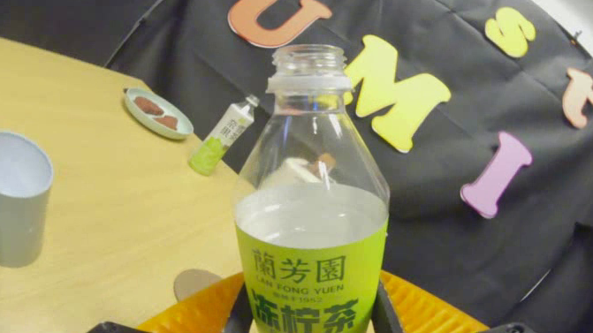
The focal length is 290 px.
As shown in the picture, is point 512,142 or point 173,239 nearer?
point 173,239

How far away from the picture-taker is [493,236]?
0.684 metres

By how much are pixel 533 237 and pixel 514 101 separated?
515 mm

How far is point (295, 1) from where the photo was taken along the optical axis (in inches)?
31.28

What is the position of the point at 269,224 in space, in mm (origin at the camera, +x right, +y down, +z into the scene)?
(-9, 22, 94)

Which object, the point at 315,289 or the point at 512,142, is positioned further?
the point at 512,142

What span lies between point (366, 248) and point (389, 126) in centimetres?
72.4

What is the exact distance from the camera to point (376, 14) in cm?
76.6

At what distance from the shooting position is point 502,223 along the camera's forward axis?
68.1 cm

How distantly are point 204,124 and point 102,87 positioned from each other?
35.2cm

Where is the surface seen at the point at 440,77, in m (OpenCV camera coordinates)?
(0.433, -0.310, 0.742)

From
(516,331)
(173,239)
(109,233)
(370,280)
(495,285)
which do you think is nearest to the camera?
(516,331)

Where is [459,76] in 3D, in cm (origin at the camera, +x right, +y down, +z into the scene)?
(50.0, -31.9, 73.0)

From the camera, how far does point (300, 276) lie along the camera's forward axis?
0.092 meters

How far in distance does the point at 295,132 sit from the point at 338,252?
0.050m

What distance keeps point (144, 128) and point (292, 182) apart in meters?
0.658

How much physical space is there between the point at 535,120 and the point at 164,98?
1.230 m

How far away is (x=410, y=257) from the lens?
2.417 ft

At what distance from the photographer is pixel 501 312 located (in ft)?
2.056

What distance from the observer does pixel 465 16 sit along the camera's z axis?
71.3 centimetres

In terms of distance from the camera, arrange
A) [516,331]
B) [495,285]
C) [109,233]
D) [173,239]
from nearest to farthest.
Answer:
1. [516,331]
2. [109,233]
3. [173,239]
4. [495,285]

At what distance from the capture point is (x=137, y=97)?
64.6 cm

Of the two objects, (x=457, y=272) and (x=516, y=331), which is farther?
(x=457, y=272)
